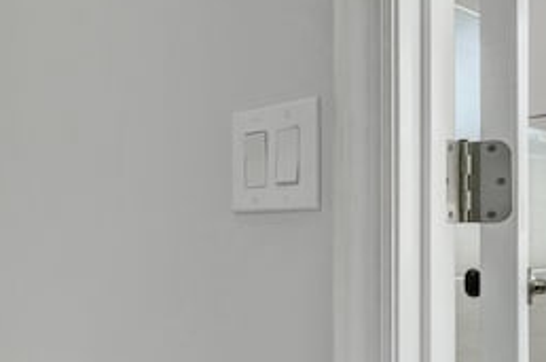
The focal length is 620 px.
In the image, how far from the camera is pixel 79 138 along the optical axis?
1042mm

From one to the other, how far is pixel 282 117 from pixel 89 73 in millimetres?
435

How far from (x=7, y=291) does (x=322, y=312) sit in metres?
0.79

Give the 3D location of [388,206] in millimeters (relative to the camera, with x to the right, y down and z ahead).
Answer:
(106, 27, 665)

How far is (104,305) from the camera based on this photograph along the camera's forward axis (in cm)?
97

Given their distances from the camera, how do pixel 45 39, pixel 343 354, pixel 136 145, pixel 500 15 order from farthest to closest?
pixel 45 39 > pixel 136 145 > pixel 500 15 > pixel 343 354

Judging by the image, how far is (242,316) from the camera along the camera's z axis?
30.5 inches

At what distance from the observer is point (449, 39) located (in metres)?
0.74

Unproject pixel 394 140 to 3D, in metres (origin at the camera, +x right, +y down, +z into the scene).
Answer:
(0.11, -0.04, 0.67)

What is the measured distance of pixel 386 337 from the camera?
0.66 m

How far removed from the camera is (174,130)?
2.90 feet

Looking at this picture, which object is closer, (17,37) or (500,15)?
(500,15)

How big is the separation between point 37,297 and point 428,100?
792 millimetres

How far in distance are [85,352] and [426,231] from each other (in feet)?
1.98

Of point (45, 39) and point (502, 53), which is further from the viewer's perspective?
point (45, 39)

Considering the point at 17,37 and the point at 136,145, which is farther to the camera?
the point at 17,37

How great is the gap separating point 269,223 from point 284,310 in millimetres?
104

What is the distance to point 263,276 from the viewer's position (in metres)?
0.76

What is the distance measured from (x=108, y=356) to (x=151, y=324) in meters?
0.13

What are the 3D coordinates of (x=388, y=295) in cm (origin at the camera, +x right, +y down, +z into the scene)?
(11, 11, 66)

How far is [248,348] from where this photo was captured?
768mm

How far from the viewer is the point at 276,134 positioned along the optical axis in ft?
2.47

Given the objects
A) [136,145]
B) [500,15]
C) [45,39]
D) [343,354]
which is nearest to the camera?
[343,354]
